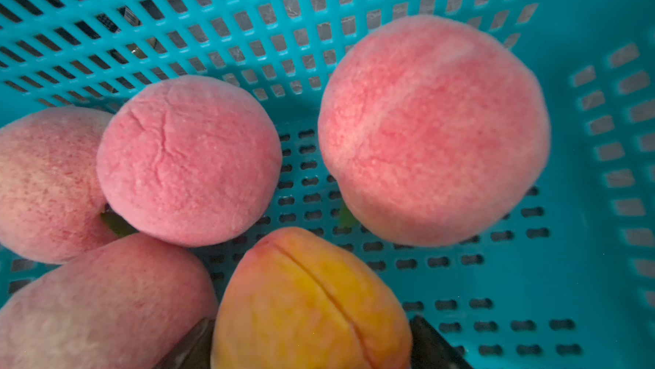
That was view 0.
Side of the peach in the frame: right.
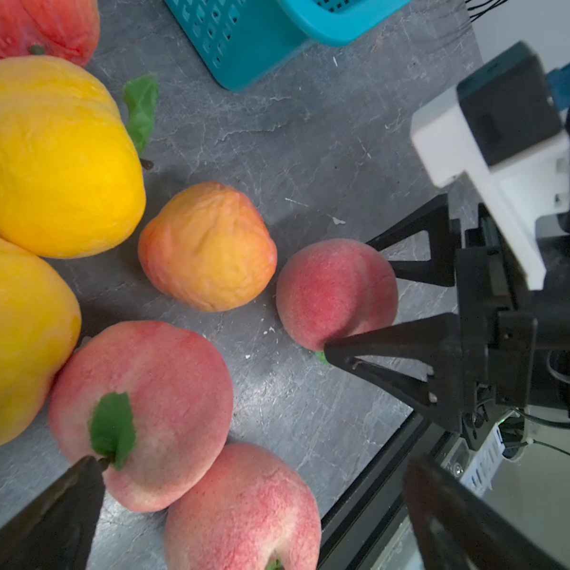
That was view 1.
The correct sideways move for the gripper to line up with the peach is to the left.
